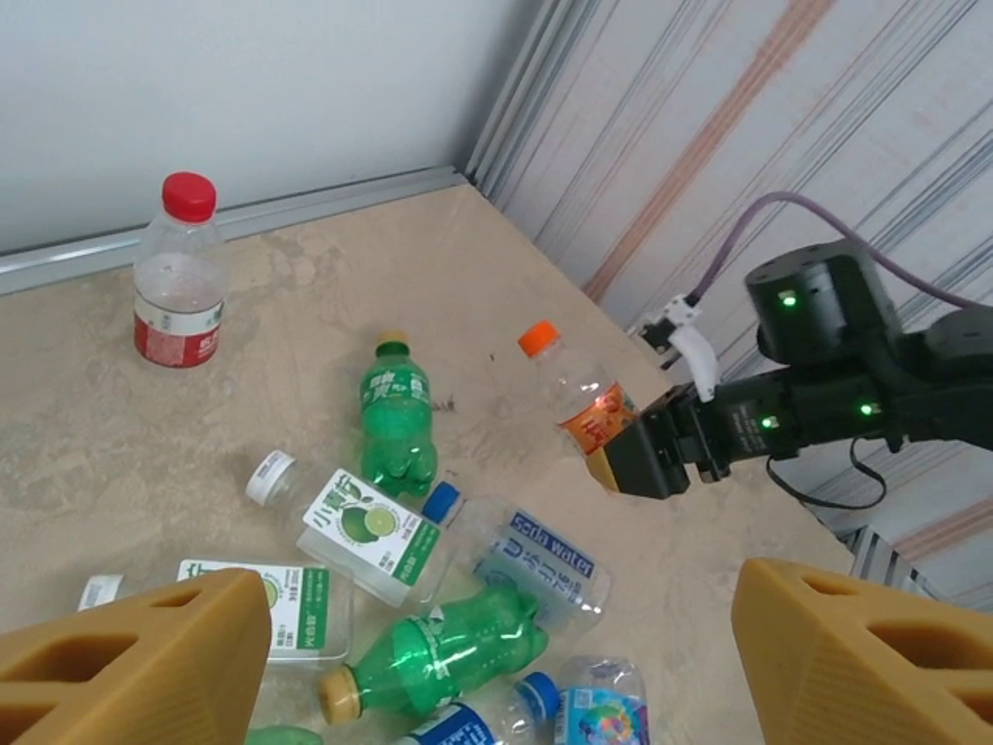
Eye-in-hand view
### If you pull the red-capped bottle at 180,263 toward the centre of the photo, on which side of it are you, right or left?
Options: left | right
right

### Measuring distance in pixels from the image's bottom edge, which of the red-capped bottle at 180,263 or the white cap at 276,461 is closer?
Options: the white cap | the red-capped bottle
the white cap

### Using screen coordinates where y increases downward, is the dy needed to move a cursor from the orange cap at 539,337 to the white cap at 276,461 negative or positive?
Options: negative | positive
positive

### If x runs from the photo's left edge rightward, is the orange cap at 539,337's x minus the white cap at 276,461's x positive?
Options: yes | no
yes

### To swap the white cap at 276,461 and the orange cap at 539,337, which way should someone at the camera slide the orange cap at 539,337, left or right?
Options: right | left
left

